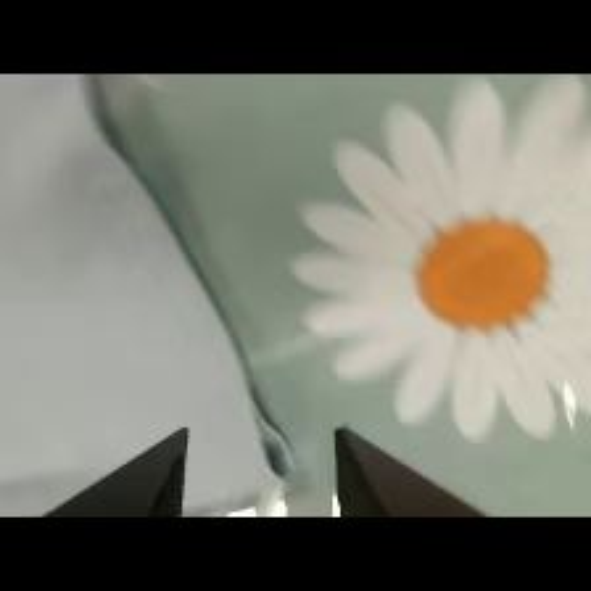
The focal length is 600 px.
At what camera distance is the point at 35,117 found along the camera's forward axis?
26.2 centimetres

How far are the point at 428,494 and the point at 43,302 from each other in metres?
0.22

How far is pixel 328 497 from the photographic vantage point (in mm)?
299

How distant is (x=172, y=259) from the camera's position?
10.42 inches

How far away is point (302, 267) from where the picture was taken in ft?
0.81

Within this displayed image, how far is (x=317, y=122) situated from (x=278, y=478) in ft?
0.56

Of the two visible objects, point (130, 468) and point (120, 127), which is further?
point (120, 127)

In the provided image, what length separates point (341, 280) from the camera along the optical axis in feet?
0.81

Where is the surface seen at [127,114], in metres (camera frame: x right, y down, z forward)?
(-0.052, -0.087, 0.246)

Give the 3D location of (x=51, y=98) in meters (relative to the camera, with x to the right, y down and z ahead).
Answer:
(-0.086, -0.097, 0.256)

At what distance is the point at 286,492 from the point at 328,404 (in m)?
0.06

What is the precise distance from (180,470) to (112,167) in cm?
14.2

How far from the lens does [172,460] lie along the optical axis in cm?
16.6

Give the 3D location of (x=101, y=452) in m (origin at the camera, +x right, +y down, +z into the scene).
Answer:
(-0.082, 0.066, 0.320)

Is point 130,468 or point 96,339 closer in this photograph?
point 130,468

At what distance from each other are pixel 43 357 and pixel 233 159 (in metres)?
0.15

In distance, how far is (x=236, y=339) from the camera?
27.2 cm

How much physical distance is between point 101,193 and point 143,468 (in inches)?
5.85

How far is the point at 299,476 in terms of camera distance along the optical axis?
29.7 cm

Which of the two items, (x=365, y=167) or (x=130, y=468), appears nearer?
(x=130, y=468)

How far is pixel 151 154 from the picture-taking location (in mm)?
249
